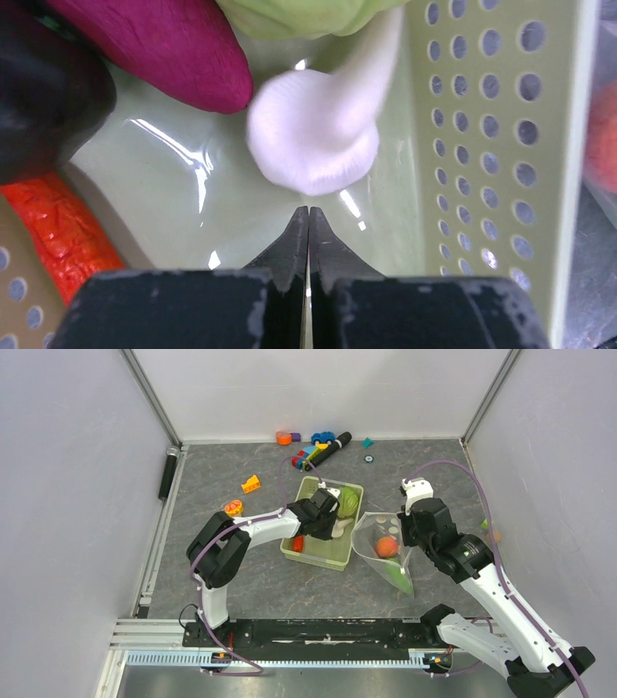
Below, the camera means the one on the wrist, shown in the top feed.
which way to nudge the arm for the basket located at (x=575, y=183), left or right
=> Right.
